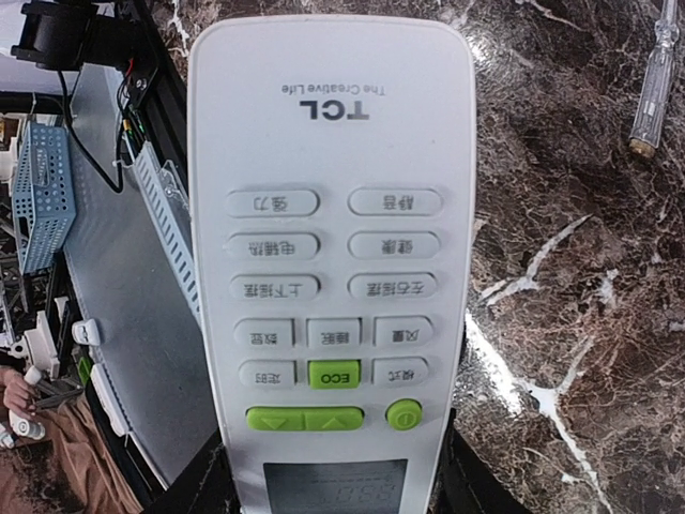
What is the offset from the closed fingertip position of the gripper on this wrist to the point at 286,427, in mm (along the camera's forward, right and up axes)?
(-18, -11, 14)

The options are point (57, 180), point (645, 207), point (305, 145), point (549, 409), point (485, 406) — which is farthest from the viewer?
point (57, 180)

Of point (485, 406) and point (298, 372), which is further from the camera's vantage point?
point (485, 406)

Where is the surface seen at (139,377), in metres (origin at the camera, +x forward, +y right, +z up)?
(0.441, -0.266, -0.165)

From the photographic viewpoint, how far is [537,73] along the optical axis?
0.491ft

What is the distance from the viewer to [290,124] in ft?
0.202

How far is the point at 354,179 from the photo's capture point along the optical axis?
64 mm

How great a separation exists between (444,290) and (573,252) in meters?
0.128

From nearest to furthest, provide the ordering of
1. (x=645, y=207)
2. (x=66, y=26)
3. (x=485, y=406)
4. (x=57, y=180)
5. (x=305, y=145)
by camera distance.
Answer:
(x=305, y=145)
(x=645, y=207)
(x=485, y=406)
(x=66, y=26)
(x=57, y=180)

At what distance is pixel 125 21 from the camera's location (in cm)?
32.6

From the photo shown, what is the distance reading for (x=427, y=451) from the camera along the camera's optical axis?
80 mm

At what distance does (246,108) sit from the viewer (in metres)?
0.061

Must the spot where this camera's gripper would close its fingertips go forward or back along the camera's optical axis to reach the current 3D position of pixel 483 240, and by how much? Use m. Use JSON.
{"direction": "forward", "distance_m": 0.086}

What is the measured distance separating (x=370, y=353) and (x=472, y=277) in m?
0.132

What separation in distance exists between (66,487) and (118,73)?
0.897m

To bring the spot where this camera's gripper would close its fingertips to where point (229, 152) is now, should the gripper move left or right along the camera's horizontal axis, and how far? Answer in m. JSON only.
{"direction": "left", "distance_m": 0.019}

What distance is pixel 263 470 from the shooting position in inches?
3.15

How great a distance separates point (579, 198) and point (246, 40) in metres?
0.163

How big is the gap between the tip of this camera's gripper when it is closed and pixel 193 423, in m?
0.348

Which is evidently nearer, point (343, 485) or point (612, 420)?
point (343, 485)

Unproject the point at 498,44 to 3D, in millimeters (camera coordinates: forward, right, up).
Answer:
(158, 88, 113)

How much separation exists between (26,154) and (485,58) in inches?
31.07

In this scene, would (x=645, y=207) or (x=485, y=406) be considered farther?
(x=485, y=406)

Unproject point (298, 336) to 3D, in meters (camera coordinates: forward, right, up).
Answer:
(0.071, -0.007, -0.016)

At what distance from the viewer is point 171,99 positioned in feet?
1.065

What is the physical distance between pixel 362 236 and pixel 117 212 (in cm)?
45.2

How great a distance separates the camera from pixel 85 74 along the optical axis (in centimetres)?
48.7
